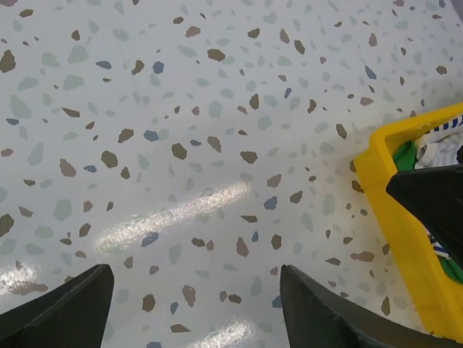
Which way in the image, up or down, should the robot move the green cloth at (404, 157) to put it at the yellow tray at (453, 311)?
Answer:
down
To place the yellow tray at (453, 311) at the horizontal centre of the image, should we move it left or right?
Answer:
left
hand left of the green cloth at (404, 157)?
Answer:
Yep.
